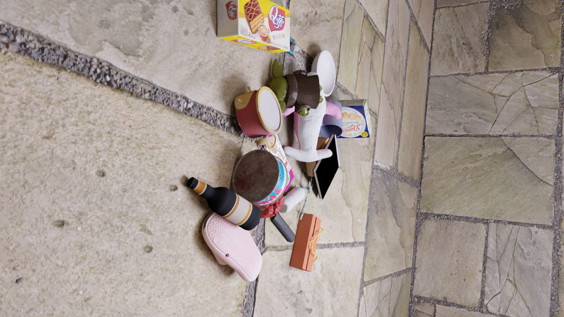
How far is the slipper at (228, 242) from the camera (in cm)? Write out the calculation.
Edge pixels: (202, 226), (262, 265)
Actual span across the view ~ 16.9 cm
Apparent span = sqrt((262 - 202)**2 + (265 - 226)**2) = 72 px
Focal length ~ 400 px
Distance = focal length * actual span / apparent span = 400 * 16.9 / 72 = 93.9 cm
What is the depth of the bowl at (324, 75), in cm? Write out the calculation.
Edge pixels: (315, 56), (333, 90)
Actual span across the view ~ 12.7 cm
Apparent span = sqrt((333 - 315)**2 + (90 - 56)**2) = 38 px
Distance = focal length * actual span / apparent span = 400 * 12.7 / 38 = 133.7 cm
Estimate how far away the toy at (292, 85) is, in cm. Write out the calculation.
Edge pixels: (270, 81), (323, 100)
Actual span across the view ~ 15.3 cm
Apparent span = sqrt((323 - 270)**2 + (100 - 81)**2) = 56 px
Distance = focal length * actual span / apparent span = 400 * 15.3 / 56 = 109.3 cm
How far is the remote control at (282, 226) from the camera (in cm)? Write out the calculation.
Edge pixels: (274, 216), (293, 241)
Actual span across the view ~ 9.4 cm
Apparent span = sqrt((293 - 274)**2 + (241 - 216)**2) = 31 px
Distance = focal length * actual span / apparent span = 400 * 9.4 / 31 = 121.3 cm
